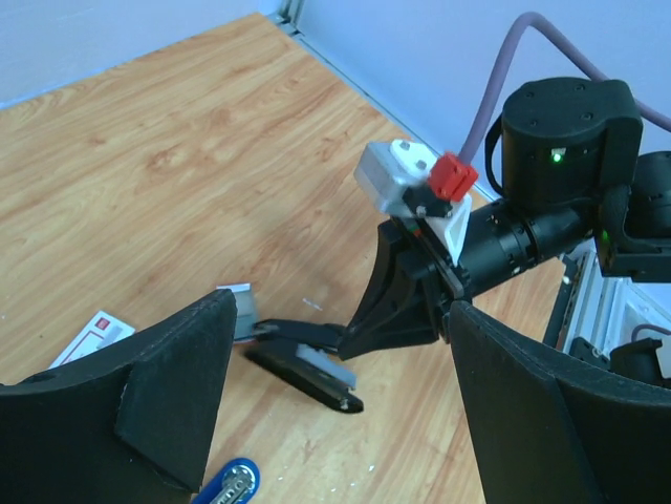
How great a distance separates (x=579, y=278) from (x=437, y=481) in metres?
0.47

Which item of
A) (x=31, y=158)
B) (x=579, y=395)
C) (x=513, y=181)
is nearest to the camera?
(x=579, y=395)

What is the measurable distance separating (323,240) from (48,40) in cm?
38.4

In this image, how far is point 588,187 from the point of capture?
0.25 meters

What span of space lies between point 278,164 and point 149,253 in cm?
21.7

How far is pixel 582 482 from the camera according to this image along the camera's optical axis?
70 mm

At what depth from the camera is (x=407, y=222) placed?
10.63 inches

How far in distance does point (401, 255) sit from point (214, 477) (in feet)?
0.89

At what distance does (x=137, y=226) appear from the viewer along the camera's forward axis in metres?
0.45

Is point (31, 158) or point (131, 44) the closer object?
point (31, 158)

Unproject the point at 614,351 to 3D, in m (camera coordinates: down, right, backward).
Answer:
(0.116, 0.332, -0.493)

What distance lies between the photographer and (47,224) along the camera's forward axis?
1.371 ft

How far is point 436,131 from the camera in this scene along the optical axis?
78.4 cm

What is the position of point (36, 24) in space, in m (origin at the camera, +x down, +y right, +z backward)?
(-0.244, -0.323, -0.428)

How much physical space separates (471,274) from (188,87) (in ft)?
1.63

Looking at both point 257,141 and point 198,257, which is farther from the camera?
point 257,141

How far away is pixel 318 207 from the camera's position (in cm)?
56.3

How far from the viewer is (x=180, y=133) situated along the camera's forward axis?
535mm

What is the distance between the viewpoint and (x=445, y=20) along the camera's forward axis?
0.66 m

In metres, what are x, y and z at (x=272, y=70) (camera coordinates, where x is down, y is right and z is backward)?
(-0.300, -0.114, -0.663)

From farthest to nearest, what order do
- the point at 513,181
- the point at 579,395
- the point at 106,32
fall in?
the point at 106,32 > the point at 513,181 > the point at 579,395

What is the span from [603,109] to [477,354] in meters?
0.18

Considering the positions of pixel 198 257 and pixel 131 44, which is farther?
pixel 131 44
